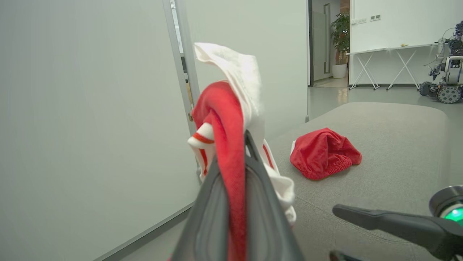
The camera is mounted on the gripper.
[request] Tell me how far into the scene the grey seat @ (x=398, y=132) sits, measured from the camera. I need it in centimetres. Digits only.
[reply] 63.2
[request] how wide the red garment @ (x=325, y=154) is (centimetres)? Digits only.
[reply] 15.9
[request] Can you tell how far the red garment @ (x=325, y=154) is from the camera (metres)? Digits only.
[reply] 0.431
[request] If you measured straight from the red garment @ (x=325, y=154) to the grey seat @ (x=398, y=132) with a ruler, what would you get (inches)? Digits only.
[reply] 17.1
